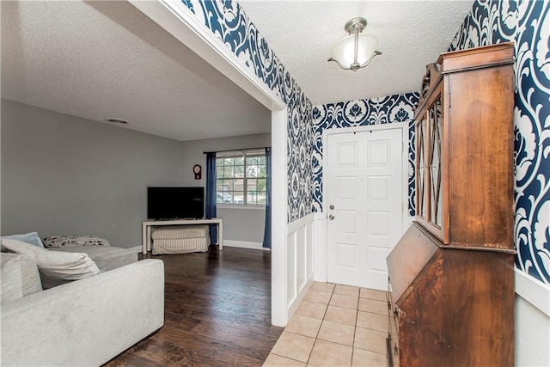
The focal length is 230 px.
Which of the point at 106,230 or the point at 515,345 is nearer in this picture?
the point at 515,345

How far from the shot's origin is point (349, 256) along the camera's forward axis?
3.04 meters

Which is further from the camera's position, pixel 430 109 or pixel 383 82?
pixel 383 82

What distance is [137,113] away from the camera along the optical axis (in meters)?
3.61

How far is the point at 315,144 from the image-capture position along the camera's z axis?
322 centimetres

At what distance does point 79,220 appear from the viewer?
377cm

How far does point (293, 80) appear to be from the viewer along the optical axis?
2.40 meters

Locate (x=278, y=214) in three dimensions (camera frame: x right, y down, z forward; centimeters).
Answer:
(4, 29, 214)

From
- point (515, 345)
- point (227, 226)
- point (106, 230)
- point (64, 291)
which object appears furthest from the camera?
point (227, 226)

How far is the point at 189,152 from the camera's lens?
18.4 feet

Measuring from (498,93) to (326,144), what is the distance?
7.35 ft

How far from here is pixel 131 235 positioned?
4.56m

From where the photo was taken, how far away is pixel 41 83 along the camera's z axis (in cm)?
256

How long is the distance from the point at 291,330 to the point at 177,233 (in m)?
3.26

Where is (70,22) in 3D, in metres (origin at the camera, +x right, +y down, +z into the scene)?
(-1.43, -1.12, 1.62)

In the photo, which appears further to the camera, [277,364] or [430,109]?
[277,364]

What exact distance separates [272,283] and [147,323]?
111cm

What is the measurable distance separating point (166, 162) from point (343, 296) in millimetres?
4565

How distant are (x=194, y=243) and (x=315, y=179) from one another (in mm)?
2846

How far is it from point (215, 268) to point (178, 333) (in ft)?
5.34

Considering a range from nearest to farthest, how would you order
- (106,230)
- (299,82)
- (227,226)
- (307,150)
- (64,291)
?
(64,291) → (299,82) → (307,150) → (106,230) → (227,226)

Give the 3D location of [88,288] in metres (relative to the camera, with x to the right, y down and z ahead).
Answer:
(-1.27, 0.71, 1.58)

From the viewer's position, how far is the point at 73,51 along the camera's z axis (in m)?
1.95
